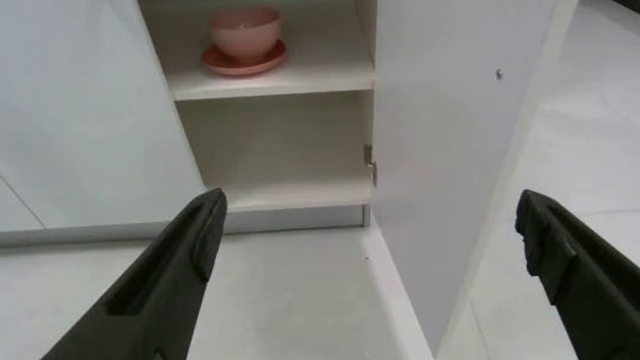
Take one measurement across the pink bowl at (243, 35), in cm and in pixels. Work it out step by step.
Real size ≈ 12.0 cm
Edges: (211, 35), (278, 35)
Size in pixels = 278 − 211 = 67 px
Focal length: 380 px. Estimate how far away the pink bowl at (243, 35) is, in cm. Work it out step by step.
Depth = focal length × real size ÷ size in pixels = 380 × 12.0 ÷ 67 = 68.1 cm
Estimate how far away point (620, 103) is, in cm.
128.6
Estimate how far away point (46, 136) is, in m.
0.687
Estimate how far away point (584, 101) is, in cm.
129.9
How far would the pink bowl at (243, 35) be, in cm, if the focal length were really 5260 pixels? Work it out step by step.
Depth = focal length × real size ÷ size in pixels = 5260 × 12.0 ÷ 67 = 942.1 cm
